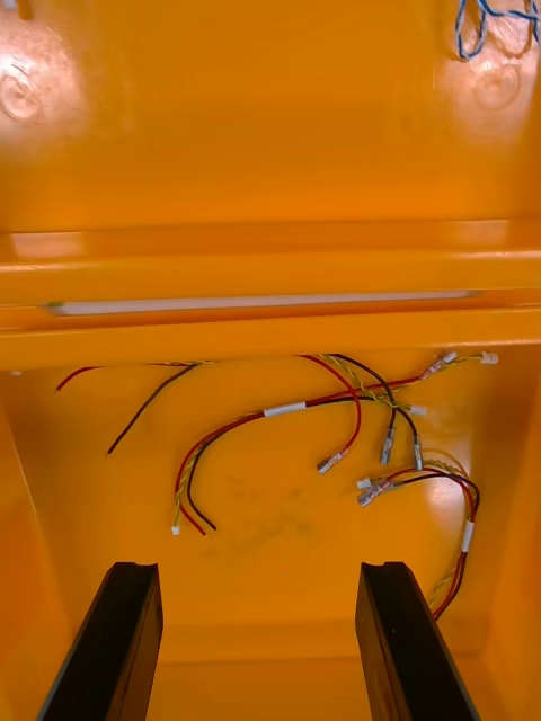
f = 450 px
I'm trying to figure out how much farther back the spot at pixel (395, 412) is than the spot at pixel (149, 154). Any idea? around 50 mm
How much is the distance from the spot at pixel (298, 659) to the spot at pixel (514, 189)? around 338 mm
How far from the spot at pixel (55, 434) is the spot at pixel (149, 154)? around 159 mm
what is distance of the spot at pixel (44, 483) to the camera around 265 mm
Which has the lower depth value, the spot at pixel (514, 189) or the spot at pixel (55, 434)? the spot at pixel (514, 189)
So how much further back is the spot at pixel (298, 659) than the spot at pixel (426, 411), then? around 78 mm
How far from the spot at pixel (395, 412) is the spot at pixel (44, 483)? around 210 mm
